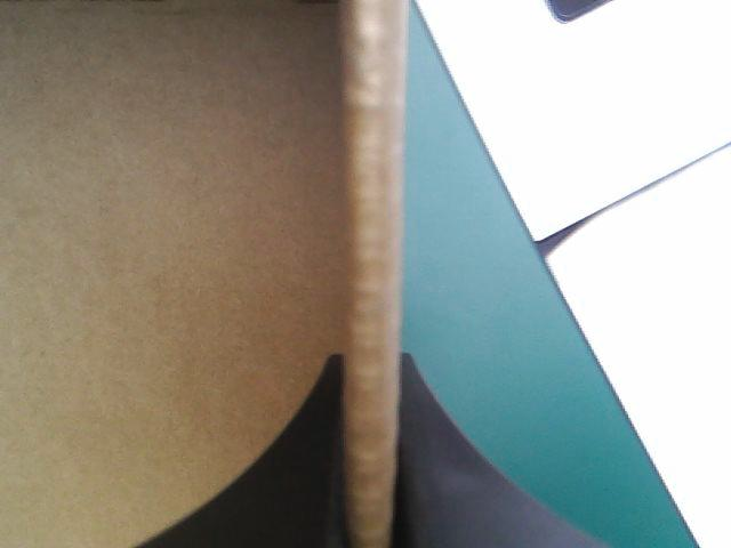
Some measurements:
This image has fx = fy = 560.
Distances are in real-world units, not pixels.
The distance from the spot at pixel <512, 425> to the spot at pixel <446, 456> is 0.200 m.
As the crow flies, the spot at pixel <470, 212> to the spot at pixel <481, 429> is 0.102 m.
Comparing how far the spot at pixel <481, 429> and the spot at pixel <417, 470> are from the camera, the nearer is the spot at pixel <417, 470>.
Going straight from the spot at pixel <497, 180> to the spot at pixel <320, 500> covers 0.220 m.
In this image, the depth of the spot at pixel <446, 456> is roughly 0.081 m.
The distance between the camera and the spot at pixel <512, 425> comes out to 0.265 m.
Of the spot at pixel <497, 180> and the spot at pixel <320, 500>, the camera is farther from the spot at pixel <497, 180>.
